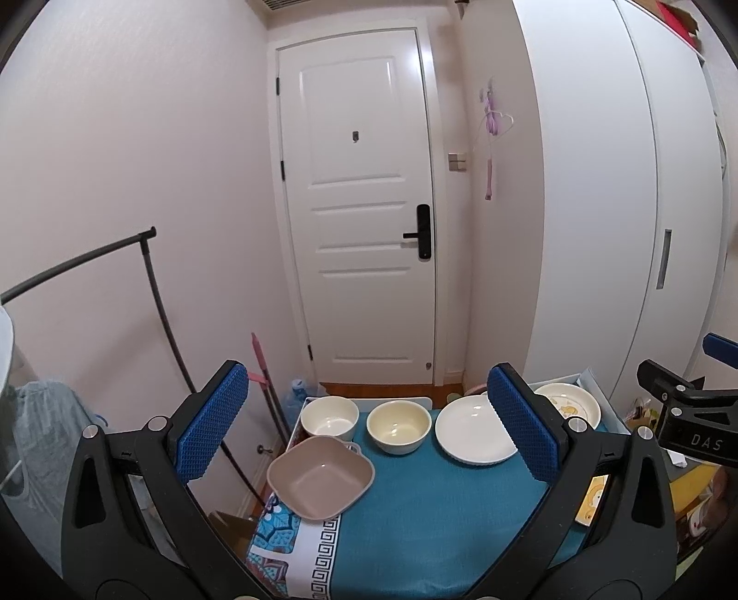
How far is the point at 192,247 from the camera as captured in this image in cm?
78.1

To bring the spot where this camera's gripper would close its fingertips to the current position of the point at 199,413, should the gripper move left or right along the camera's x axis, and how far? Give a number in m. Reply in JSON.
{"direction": "left", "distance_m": 0.052}

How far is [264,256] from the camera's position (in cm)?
124.8

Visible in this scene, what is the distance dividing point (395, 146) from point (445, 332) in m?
0.984

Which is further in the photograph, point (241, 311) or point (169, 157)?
point (241, 311)

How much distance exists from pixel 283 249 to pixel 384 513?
1.306 metres

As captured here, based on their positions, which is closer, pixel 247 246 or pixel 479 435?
pixel 479 435

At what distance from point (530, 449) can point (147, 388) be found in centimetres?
83.9

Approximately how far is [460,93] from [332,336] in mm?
1470

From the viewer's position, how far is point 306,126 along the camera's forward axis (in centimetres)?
123.6

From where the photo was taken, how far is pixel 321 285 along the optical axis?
149.9 cm

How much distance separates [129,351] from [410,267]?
1.226 m

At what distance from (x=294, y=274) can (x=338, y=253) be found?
0.271 meters

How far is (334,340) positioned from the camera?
1.590 metres

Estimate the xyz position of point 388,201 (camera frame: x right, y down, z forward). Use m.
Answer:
(0.097, -0.463, 1.308)

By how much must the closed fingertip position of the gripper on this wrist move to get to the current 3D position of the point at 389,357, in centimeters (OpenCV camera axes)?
(12.1, 30.1, 143.6)

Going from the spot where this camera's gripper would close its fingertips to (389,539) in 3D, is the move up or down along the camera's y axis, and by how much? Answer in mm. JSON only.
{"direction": "down", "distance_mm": 341}

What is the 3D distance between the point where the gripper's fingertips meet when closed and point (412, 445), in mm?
419

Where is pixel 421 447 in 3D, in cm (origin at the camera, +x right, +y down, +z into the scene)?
(10.9, 30.5, 51.6)

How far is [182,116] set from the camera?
2.113 feet

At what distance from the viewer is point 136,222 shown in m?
0.547

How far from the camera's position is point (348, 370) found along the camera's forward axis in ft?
5.377

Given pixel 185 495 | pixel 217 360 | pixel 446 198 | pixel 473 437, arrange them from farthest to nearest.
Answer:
pixel 446 198, pixel 217 360, pixel 473 437, pixel 185 495

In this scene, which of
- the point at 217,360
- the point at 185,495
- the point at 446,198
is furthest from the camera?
the point at 446,198

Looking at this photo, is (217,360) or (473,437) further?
(217,360)

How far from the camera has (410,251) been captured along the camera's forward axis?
4.483ft

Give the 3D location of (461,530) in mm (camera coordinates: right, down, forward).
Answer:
(149, 372, 320)
